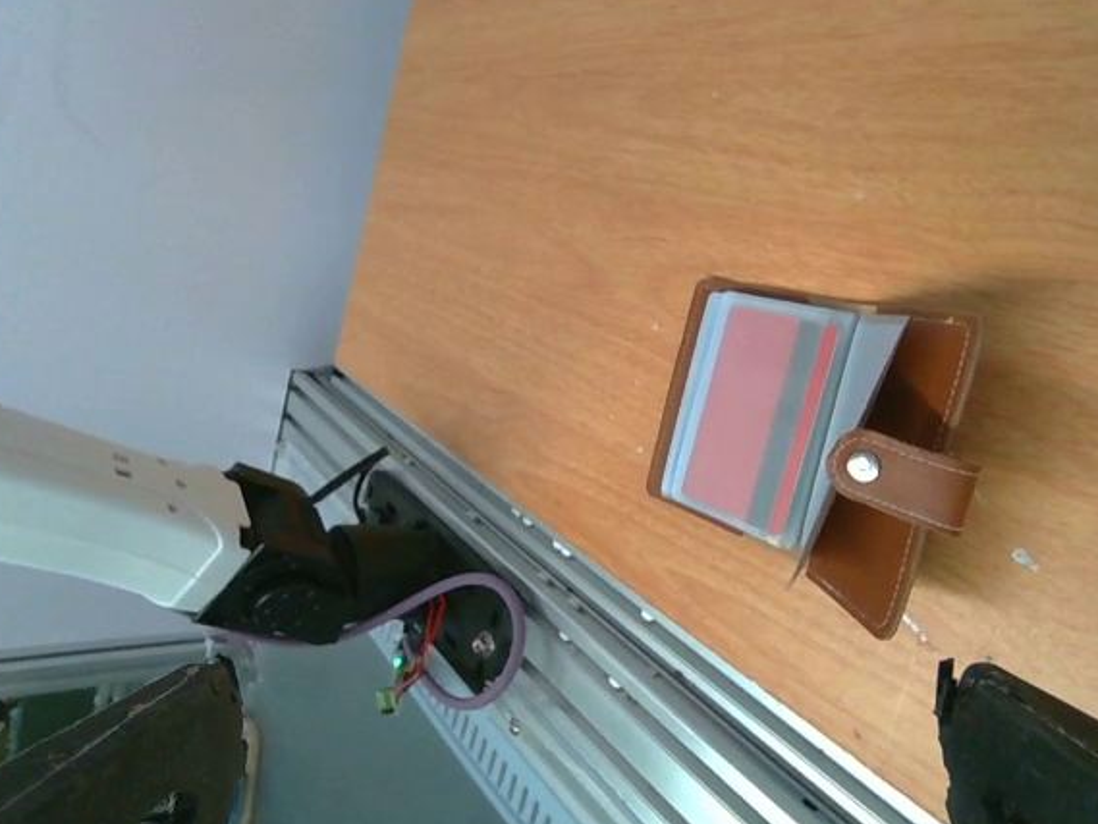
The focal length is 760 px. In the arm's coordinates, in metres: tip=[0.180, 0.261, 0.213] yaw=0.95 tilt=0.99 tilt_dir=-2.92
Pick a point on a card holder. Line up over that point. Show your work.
Card holder: pixel (904, 493)
Spot straight below the gripper: (1094, 609)
Gap right in the image ≈ -0.029 m
Gap up in the image ≈ 0.034 m
Image right, in the arm's axes = (cos(yaw), sin(yaw)) = (cos(0.95), sin(0.95)) = (0.582, 0.813)
Image up, in the arm's axes = (-sin(yaw), cos(yaw)) = (-0.813, 0.582)
Move = gap right * image right + gap up * image up = -0.029 * (0.582, 0.813) + 0.034 * (-0.813, 0.582) = (-0.045, -0.004) m
Target = tip + move = (0.180, 0.261) + (-0.045, -0.004) = (0.135, 0.257) m
Distance to move = sqrt((-0.045)^2 + (-0.004)^2) = 0.045 m
Lined up already (within 0.02 m)? 0.045 >= 0.02, so no
